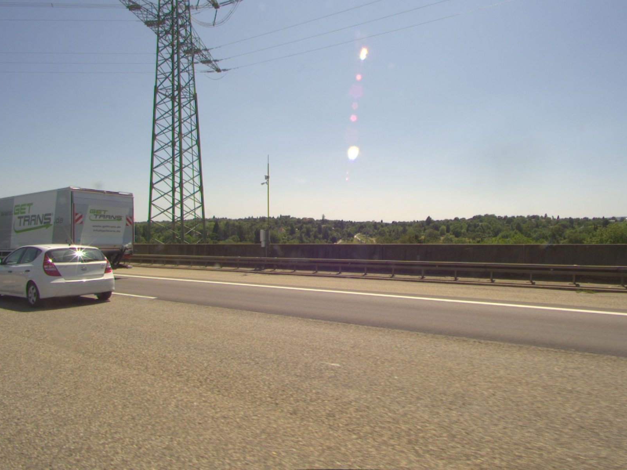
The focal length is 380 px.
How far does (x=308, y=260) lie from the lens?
18530mm

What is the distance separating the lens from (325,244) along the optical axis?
19411 mm

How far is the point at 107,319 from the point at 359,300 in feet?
19.0

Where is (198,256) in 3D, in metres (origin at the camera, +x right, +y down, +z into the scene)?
(-6.78, 1.23, 23.16)

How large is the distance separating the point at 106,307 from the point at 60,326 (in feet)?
6.79

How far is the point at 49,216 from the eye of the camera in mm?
16947

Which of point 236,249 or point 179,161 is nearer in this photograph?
point 236,249

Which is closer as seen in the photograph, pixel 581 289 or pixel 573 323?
pixel 573 323

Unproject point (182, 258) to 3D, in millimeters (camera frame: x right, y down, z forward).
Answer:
(-8009, 1393, 24089)

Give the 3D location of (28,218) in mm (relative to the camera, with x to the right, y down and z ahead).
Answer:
(-12720, -694, 18021)

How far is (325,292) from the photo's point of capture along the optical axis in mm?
12107

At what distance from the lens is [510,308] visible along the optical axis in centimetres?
895

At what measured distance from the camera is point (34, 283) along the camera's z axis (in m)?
9.71

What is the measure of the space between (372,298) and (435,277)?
19.2 feet

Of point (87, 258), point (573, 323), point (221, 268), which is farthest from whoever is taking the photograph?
point (221, 268)

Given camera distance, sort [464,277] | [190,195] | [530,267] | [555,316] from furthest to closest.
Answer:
[190,195] → [464,277] → [530,267] → [555,316]

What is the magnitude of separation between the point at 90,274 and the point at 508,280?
13526 millimetres

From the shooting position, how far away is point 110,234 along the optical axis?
17.0m

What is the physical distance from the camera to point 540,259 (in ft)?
45.5

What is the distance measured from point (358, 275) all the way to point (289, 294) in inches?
245

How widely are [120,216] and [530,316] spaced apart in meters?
16.4

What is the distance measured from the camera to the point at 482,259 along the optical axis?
1507 centimetres

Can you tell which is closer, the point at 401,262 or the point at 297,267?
the point at 401,262
